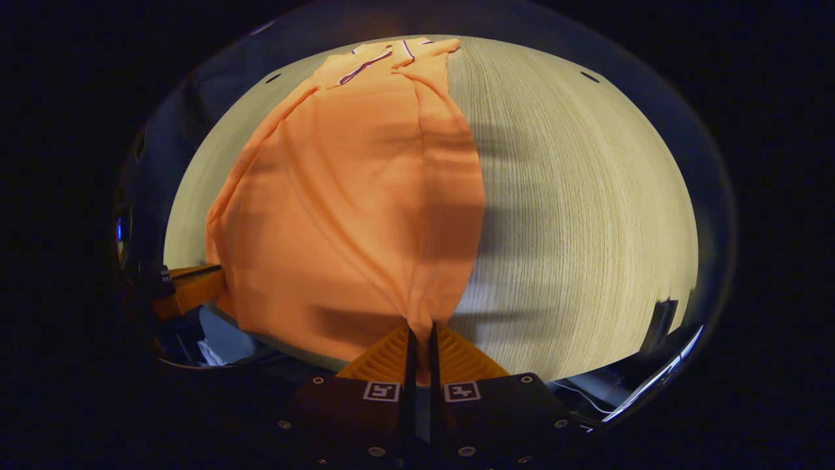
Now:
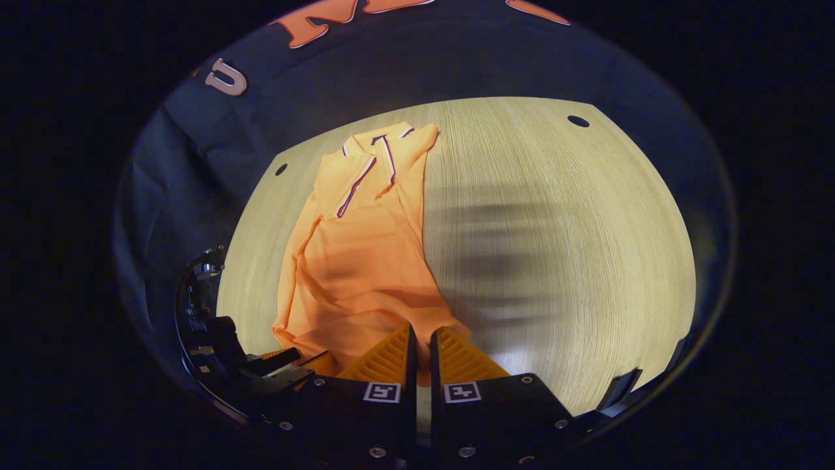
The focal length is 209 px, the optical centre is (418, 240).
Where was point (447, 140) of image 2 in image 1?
[469, 52]
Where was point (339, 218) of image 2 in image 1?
[341, 85]
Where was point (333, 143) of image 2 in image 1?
[339, 51]
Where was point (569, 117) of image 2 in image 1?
[581, 72]
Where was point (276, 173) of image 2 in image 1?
[267, 82]
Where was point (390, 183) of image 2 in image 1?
[409, 61]
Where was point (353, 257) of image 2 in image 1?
[355, 108]
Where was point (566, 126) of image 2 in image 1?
[579, 76]
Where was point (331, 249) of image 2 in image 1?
[325, 106]
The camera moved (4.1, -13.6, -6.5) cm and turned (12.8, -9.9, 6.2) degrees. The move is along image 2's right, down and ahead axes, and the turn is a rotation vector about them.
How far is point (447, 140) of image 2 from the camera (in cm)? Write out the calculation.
Match in image 1: (469, 52)
Lens distortion: too large to triangulate
Depth by eye ≈ 34.8 cm
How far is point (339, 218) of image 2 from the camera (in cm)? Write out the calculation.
Match in image 1: (341, 85)
Lens distortion: too large to triangulate
Depth by eye ≈ 32.0 cm
